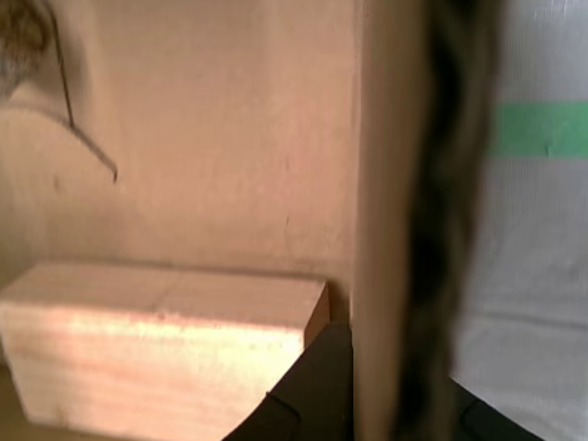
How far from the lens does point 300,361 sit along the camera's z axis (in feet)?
0.277

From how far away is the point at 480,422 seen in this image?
66 mm

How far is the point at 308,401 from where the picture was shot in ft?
0.231

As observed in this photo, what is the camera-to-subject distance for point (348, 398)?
0.074 m

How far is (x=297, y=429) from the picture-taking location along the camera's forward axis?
63 millimetres
